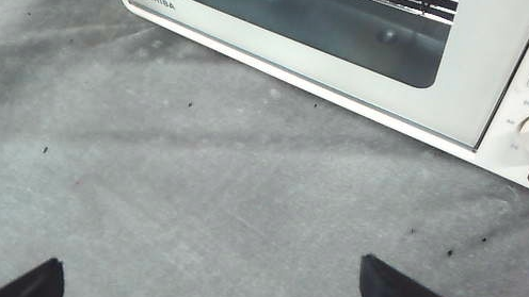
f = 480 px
How far sideways must you move the gripper to be aligned with the oven seen at (427,44) in metres? Answer: right 0.159
How far above or below the gripper's pointing line does the oven seen at (427,44) sit in the in-hand camera in metres? Answer: up 0.021
Is the oven seen at (427,44) still farther away than 0.17 m along the line the tool tip is pointing? Write 1 for yes and 0 for no. Answer: 1
